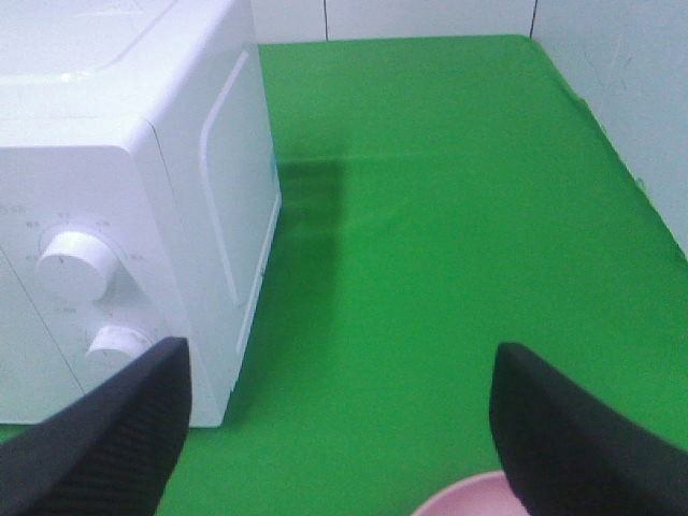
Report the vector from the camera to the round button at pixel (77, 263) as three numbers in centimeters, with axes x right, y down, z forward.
(-13.9, 1.3, 28.2)
